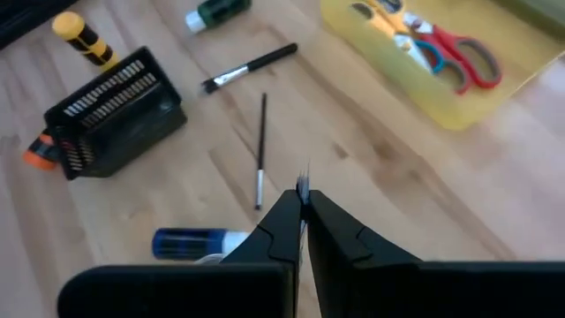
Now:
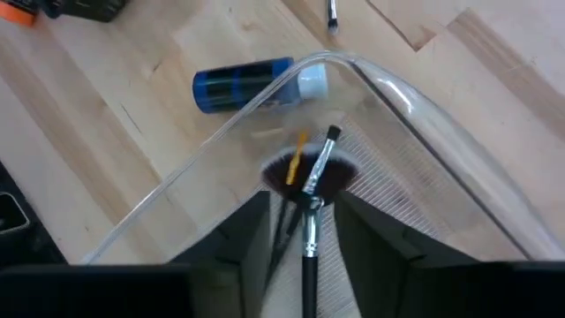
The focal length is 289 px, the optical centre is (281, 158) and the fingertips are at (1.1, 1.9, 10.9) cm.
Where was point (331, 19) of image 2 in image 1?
[257, 205]
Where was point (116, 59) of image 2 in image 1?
[104, 204]
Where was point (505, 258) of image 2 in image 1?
out of view
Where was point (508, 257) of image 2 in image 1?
out of view
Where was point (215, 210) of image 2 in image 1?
out of view
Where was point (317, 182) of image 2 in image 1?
out of view
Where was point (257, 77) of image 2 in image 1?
[197, 237]
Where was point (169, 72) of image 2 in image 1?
[141, 220]
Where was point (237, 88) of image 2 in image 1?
[182, 245]
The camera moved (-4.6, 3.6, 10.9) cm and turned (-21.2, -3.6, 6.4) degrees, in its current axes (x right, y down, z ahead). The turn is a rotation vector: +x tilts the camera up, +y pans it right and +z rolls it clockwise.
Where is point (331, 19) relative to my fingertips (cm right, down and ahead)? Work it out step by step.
In image 1: (257, 205)
Lens distortion: small
Corrected for the turn = (257, 205) rotated by (21.2, 3.6, -6.4) degrees = (275, 98)
Shift in y = 98 - 19 = 79 px
Pixels from centre = 98 - 158 = -60 px
Depth = (focal length * move down - pixels from centre * move ahead) / shift = (289 * 3.6 - (-60) * 10.9) / 79 = (1040.4 - (-654)) / 79 = 1694.4 / 79 = 21.4 cm
Right of the camera = (x - centre x) * depth / focal length = (331 - 281) * 21.4 / 289 = 3.7 cm
Down from the camera = (y - centre y) * depth / focal length = (19 - 158) * 21.4 / 289 = -10.3 cm
Offset = (right, down, depth) - fingertips = (3.7, -10.3, 21.4) - (1.1, 1.9, 10.9) = (2.6, -12.2, 10.5) cm
If I closed now, would that point be between the fingertips? no
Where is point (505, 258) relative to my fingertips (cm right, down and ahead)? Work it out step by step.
In image 1: out of view, so can't triangulate
Depth: about 19.6 cm
Right of the camera: about 15.5 cm
Down from the camera: about 6.9 cm
Offset = (right, down, depth) - fingertips = (15.5, 6.9, 19.6) - (1.1, 1.9, 10.9) = (14.4, 5.0, 8.7) cm
If I closed now, would that point be between the fingertips? no
